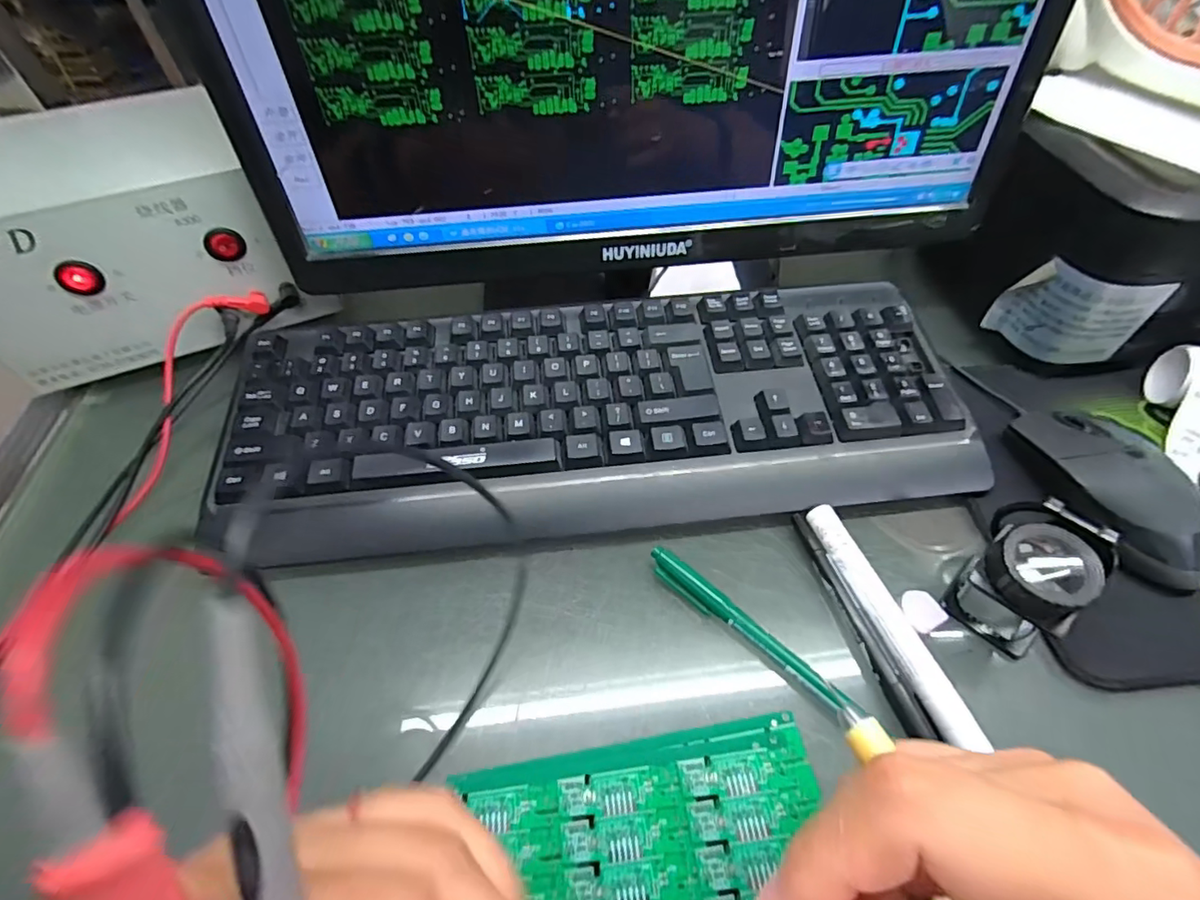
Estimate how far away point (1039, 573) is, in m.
0.235
